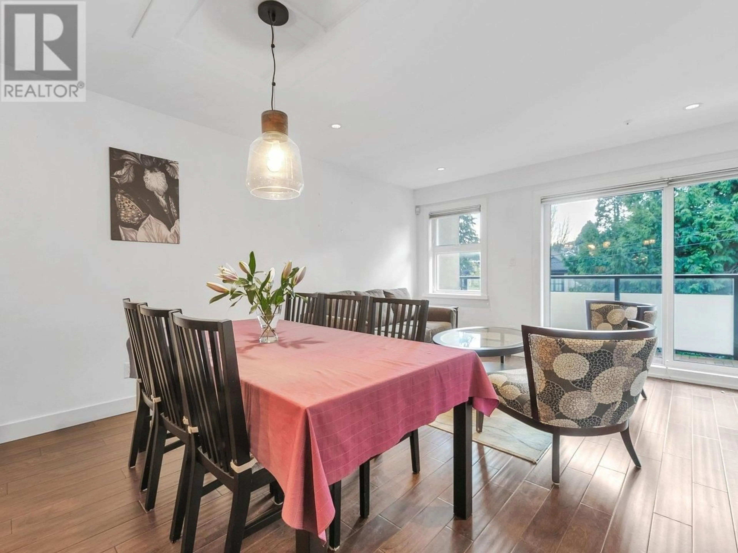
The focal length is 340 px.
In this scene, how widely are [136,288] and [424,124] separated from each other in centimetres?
283

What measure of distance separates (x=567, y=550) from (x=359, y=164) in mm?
3903

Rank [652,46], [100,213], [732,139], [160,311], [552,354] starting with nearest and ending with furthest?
[160,311] < [552,354] < [652,46] < [100,213] < [732,139]

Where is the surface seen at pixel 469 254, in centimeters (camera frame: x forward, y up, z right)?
(505, 33, 151)

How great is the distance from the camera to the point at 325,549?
40.3 inches

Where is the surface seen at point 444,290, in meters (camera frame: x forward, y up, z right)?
(5.35, -0.22, 1.20)

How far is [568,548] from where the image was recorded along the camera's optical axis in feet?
4.40

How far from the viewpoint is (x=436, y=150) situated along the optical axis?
3729mm

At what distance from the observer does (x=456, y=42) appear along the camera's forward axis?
1962mm

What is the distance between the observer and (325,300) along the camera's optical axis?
2.49 meters

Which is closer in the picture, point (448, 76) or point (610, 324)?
point (448, 76)

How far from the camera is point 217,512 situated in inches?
61.4

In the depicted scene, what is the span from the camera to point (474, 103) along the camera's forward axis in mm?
2682

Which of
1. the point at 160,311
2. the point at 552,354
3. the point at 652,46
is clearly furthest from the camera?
the point at 652,46

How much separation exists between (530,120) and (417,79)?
51.2 inches

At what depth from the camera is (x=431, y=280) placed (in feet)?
17.9

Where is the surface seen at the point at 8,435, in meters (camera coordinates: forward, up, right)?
(2.23, -1.06, -2.39)

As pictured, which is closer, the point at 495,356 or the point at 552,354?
the point at 552,354

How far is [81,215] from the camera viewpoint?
2479 millimetres

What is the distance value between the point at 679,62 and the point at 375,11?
2.02 m

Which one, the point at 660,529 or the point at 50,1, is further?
the point at 50,1

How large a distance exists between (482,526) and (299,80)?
2.79m

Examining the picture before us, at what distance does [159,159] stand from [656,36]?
3546 mm
